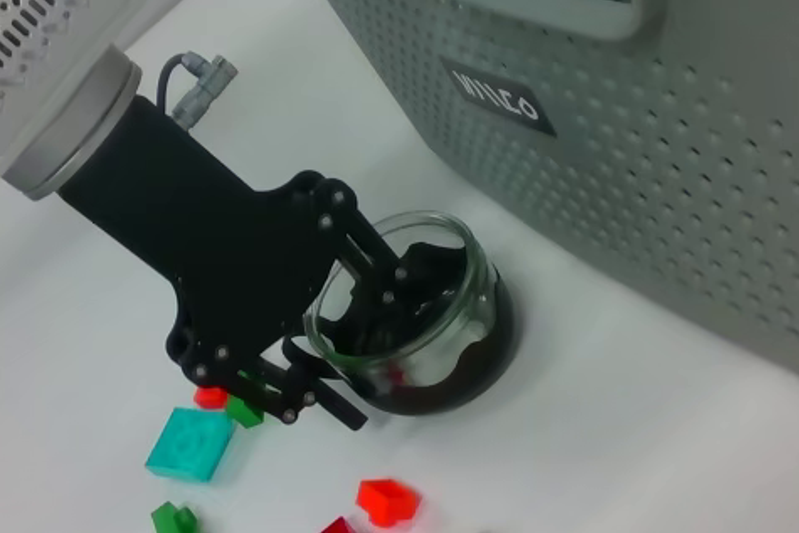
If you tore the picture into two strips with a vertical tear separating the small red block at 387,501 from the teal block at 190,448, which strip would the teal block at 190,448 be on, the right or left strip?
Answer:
left
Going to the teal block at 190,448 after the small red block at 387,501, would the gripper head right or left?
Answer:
left
